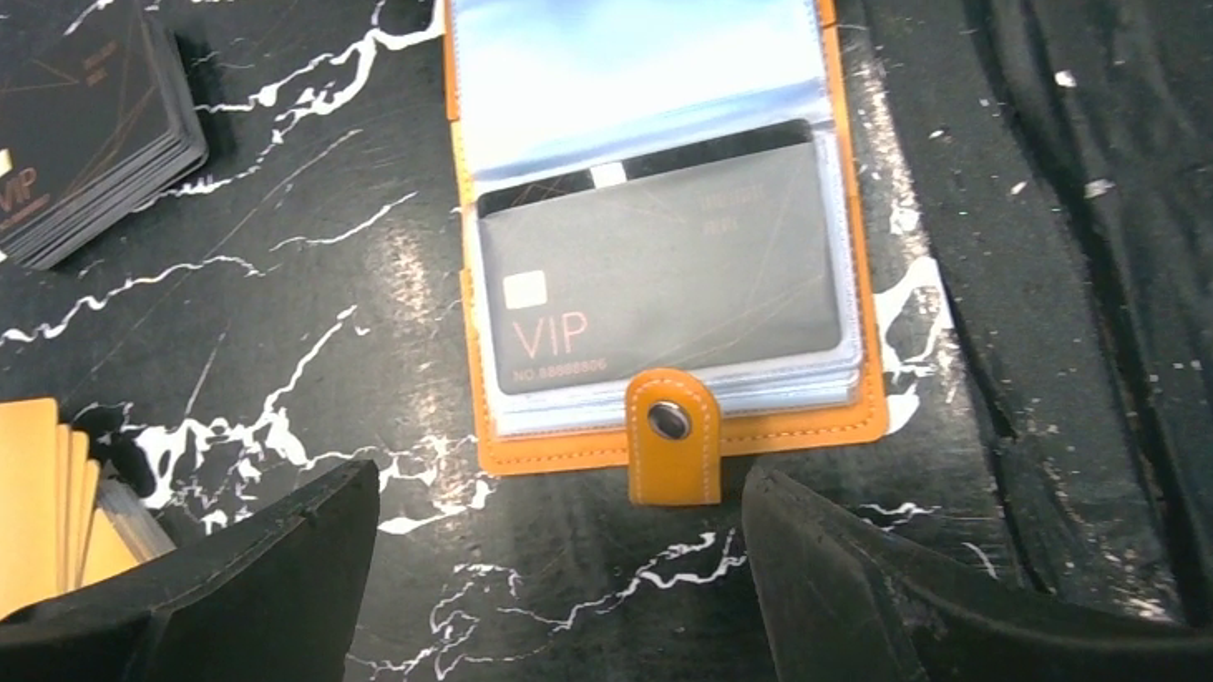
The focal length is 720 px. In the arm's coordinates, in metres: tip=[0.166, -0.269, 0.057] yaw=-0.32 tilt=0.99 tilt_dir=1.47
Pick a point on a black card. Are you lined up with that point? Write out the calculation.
Black card: at (661, 269)
Spot straight below the gripper: (610, 475)
Error right in the image ≈ 0.017 m
Error up in the image ≈ 0.051 m
Image right, in the arm's axes = (cos(yaw), sin(yaw)) = (cos(-0.32), sin(-0.32)) = (0.949, -0.315)
Image up, in the arm's axes = (-sin(yaw), cos(yaw)) = (0.315, 0.949)
Move = error right · image right + error up · image up = 0.017 · (0.949, -0.315) + 0.051 · (0.315, 0.949) = (0.032, 0.043) m
New position = tip + move = (0.166, -0.269) + (0.032, 0.043) = (0.198, -0.226) m
Length of the move = √(0.032² + 0.043²) = 0.054 m
Lined up (within 0.02 m)? 0.054 ≥ 0.02, so no
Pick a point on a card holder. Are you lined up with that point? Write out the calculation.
Card holder: at (583, 125)
Spot straight below the gripper: (610, 475)
Error right in the image ≈ -0.004 m
Error up in the image ≈ 0.091 m
Image right, in the arm's axes = (cos(yaw), sin(yaw)) = (cos(-0.32), sin(-0.32)) = (0.949, -0.315)
Image up, in the arm's axes = (-sin(yaw), cos(yaw)) = (0.315, 0.949)
Move = error right · image right + error up · image up = -0.004 · (0.949, -0.315) + 0.091 · (0.315, 0.949) = (0.025, 0.088) m
New position = tip + move = (0.166, -0.269) + (0.025, 0.088) = (0.191, -0.181) m
Length of the move = √(0.025² + 0.088²) = 0.091 m
Lined up (within 0.02 m)? 0.091 ≥ 0.02, so no
